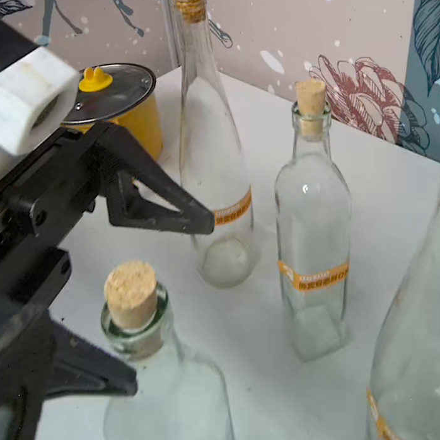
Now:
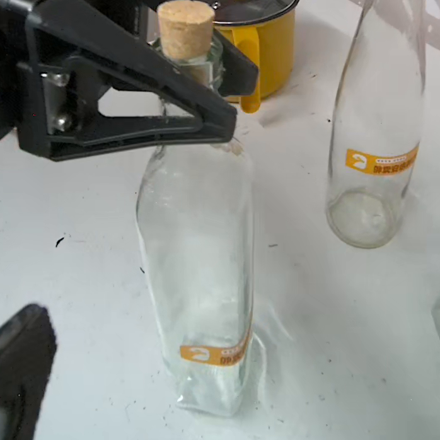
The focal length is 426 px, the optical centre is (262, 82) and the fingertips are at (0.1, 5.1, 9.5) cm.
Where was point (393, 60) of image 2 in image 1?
[213, 134]
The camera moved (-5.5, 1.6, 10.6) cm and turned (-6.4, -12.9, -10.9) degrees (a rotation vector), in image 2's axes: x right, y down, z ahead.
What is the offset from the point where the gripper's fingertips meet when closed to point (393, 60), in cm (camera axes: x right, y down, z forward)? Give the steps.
Match in image 1: (213, 134)
Lens distortion: small
With the camera's turn undone = (213, 134) rotated by (6.4, 12.9, 10.9) degrees = (304, 85)
Shift in x = 304 - 393 = -89 px
Pixels from centre = 304 - 262 = 42 px
Depth = (focal length * move right - pixels from centre * move ahead) / shift = (426 * (-5.5) - 42 * 10.6) / (-89) = (-2343 - 445.2) / (-89) = -2788.2 / (-89) = 31.3 cm
Right of the camera: about 9.7 cm
Down from the camera: about -1.5 cm
Offset = (right, down, depth) - fingertips = (9.7, -1.5, 31.3) - (0.1, 5.1, 9.5) = (9.6, -6.6, 21.8) cm
Is that point where the fingertips would close? no
